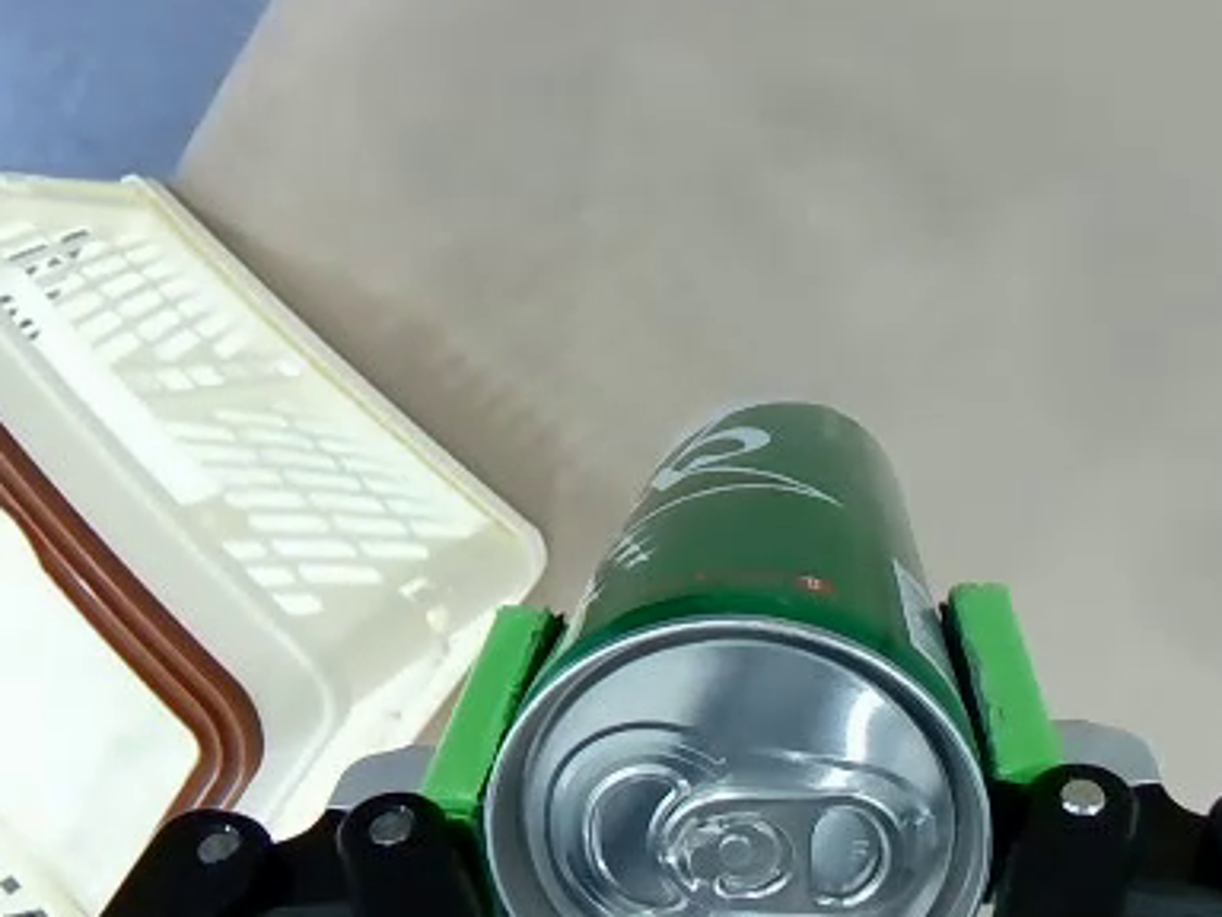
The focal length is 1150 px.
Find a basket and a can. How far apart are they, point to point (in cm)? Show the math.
Basket: at (27, 396), depth ≈ 27.1 cm
Can: at (739, 810), depth ≈ 10.8 cm
Difference across the image ≈ 19.8 cm
Depth difference = 27.1 − 10.8 = 16.3 cm
Distance = √(difference across the image² + depth difference²) = √(19.8² + 16.3²) = 25.6 cm
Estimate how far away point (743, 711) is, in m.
0.109
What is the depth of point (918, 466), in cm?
41.0
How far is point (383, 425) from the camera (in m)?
0.433
